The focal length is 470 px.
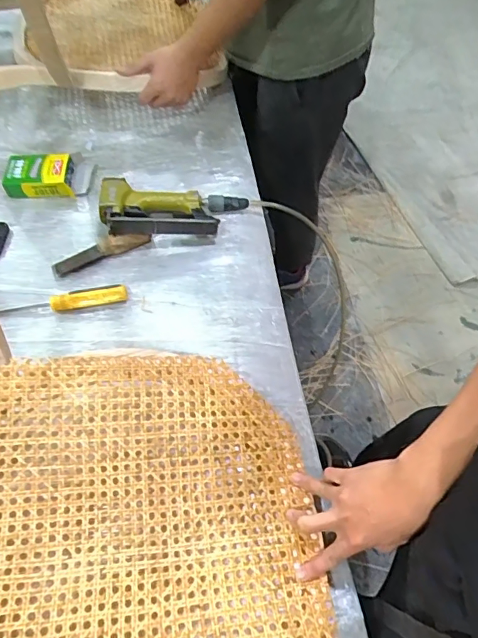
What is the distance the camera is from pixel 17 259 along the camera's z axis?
778 mm

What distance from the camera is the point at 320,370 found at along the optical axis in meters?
1.53

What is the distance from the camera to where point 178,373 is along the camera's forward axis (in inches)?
23.58

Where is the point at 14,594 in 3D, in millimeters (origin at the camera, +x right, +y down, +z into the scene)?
(-226, 277, 477)

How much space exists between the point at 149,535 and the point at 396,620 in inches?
10.70

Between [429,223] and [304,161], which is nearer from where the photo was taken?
[304,161]

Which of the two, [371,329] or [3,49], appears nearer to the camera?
[3,49]

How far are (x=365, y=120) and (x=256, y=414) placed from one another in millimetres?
2044

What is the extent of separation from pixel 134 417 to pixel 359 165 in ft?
5.76

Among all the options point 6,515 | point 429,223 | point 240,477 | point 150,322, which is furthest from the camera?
point 429,223

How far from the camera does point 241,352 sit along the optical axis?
71.0 centimetres

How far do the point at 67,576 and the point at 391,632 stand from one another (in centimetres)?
34.4

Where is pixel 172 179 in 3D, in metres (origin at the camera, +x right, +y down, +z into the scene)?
(-0.124, -0.257, 0.877)

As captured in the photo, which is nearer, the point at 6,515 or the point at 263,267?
the point at 6,515

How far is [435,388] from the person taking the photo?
4.913ft

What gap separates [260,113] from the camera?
3.321ft

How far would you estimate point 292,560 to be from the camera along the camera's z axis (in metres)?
0.54

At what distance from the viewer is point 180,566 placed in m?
0.52

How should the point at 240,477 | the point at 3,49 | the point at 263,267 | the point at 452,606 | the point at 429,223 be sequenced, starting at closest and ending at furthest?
the point at 452,606
the point at 240,477
the point at 263,267
the point at 3,49
the point at 429,223

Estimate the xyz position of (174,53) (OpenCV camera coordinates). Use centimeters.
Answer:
(-11.2, -45.9, 81.9)

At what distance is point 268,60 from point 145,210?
36.7 cm

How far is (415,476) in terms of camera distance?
0.47 m

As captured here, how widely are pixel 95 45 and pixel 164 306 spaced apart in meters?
0.58
